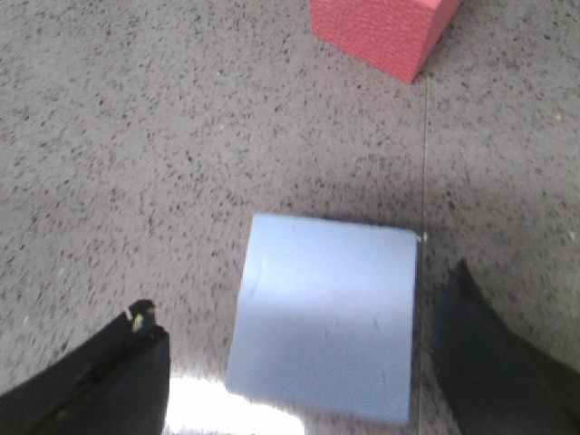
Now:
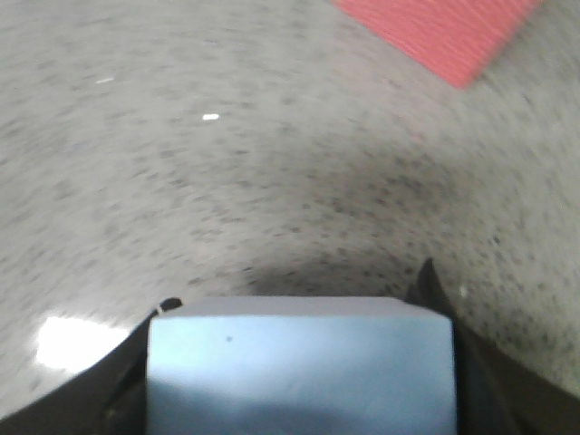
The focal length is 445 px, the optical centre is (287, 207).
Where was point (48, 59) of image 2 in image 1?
[103, 98]
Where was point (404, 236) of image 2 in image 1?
[376, 198]
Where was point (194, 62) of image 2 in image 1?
[207, 88]
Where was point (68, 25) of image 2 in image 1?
[116, 73]
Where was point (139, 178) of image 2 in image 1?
[173, 176]
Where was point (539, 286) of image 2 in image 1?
[487, 227]
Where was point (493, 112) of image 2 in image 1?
[438, 98]
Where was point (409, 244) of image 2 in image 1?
[380, 204]
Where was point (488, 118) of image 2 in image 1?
[434, 103]
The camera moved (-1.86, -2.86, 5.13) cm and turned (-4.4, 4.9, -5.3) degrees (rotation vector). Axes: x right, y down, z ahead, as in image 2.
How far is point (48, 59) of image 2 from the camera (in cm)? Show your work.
In image 1: (103, 98)
Lens distortion: small
Without the rotation = (103, 98) rotated by (4.4, -4.9, 5.3) degrees = (65, 36)
Parallax in y = 36 - 59 = -23 px
Pixels from centre = 36 - 207 = -171 px
Depth = (focal length × move down - pixels from centre × move ahead) / parallax = (445 × (-2.86) - (-171) × 5.13) / (-23) = (-1272.7 - (-877.23)) / (-23) = -395.47 / (-23) = 17.2 cm
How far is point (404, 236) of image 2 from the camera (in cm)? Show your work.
In image 1: (376, 198)
Lens distortion: small
Without the rotation = (376, 198) rotated by (4.4, -4.9, 5.3) degrees = (339, 171)
Parallax in x = 339 - 404 = -65 px
Pixels from centre = 339 - 287 = 52 px
Depth = (focal length × move right - pixels from centre × move ahead) / parallax = (445 × (-1.86) - 52 × 5.13) / (-65) = (-827.7 - 266.76) / (-65) = -1094.46 / (-65) = 16.8 cm
